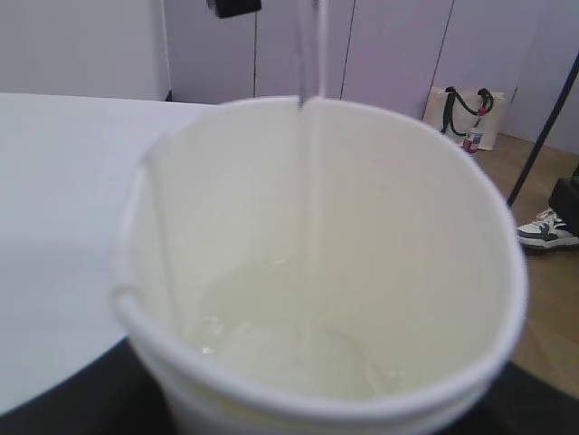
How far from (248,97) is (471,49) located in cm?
85.4

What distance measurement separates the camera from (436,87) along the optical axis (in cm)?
175.0

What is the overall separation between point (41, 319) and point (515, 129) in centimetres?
200.9

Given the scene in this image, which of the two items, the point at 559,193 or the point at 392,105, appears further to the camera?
the point at 392,105

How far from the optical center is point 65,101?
1.493 ft

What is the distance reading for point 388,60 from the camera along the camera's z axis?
164.9 cm

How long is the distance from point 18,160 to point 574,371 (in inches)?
46.32

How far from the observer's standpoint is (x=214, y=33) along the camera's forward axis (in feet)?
5.15

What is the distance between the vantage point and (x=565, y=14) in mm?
1623

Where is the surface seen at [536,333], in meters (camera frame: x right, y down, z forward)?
(0.612, 0.325, 1.113)

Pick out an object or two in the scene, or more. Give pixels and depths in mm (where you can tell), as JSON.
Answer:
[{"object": "cup", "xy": [389, 227]}, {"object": "shoe", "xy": [547, 229], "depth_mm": 1439}, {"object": "bag", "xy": [461, 112], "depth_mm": 1799}]

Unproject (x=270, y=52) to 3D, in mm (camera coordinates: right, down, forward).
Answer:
(-67, -540, 1605)

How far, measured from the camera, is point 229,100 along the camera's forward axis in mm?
1709

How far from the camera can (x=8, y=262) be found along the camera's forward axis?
267 millimetres

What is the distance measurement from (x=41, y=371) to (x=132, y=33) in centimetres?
118.2

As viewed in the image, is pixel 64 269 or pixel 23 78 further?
pixel 23 78

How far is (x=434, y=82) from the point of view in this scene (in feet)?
5.69

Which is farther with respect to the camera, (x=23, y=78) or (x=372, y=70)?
(x=372, y=70)
